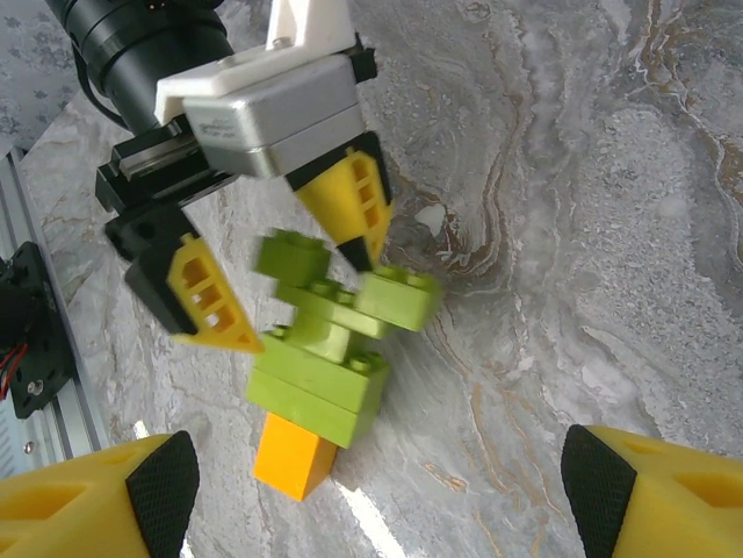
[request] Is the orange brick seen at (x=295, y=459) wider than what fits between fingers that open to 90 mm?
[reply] No.
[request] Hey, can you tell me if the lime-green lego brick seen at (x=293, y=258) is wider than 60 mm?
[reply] No.
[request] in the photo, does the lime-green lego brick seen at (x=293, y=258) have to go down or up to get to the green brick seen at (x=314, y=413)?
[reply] down
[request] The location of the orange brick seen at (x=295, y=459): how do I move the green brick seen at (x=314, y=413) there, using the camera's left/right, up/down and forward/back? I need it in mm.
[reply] left by 11, down by 27 and forward by 9
